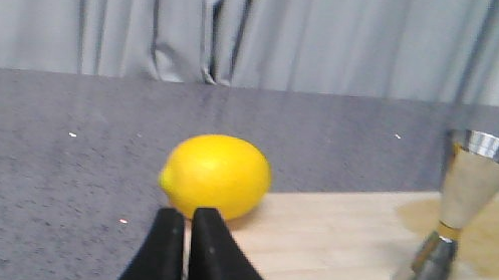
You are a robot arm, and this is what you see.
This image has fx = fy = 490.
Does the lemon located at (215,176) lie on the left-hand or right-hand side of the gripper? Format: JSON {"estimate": "right"}
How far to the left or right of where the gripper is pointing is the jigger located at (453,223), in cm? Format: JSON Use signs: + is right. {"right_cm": 16.8}
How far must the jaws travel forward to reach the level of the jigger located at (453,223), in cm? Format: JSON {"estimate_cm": 16.7}
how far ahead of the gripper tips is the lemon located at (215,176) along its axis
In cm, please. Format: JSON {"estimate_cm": 20.5}
